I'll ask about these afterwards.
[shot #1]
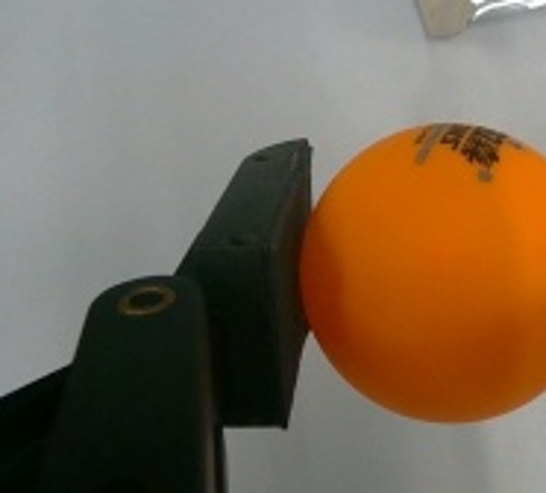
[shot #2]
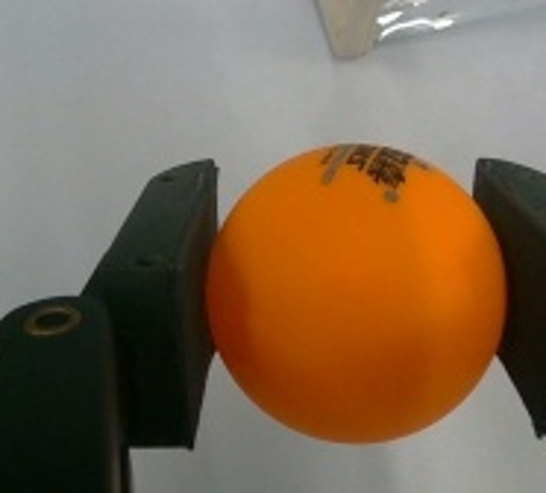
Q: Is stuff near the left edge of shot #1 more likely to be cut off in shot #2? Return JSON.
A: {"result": "yes"}
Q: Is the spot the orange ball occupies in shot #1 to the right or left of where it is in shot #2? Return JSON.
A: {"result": "right"}
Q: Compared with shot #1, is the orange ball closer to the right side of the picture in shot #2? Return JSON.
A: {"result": "no"}
